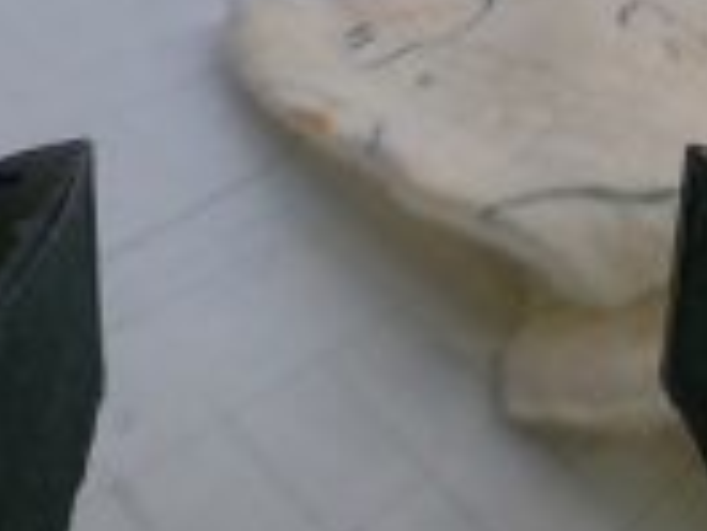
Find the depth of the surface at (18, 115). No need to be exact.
19 cm
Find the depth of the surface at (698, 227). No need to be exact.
10 cm
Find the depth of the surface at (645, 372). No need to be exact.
18 cm
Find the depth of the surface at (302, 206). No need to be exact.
20 cm
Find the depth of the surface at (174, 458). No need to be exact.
16 cm
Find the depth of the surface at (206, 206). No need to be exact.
19 cm
